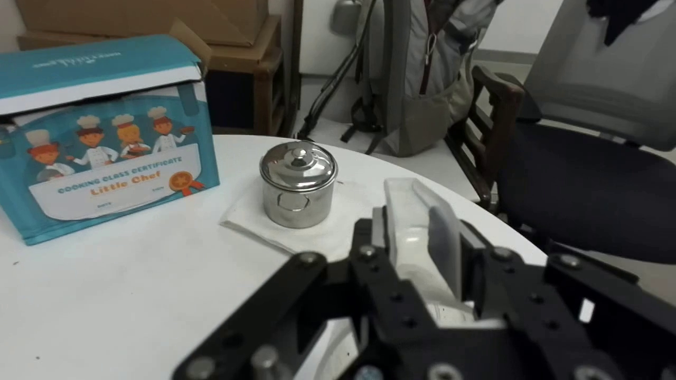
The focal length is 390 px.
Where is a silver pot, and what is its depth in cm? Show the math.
Position in the image: (299, 167)
Endpoints: (298, 141), (298, 228)
Span in pixels = 228 - 141 = 87 px
Physical span: about 11.1 cm
Distance from the camera = focal length * physical span / span in pixels = 390 * 11.1 / 87 = 49.8 cm
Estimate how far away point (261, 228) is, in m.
0.496
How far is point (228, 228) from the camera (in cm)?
49.9
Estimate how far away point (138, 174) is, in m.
0.472
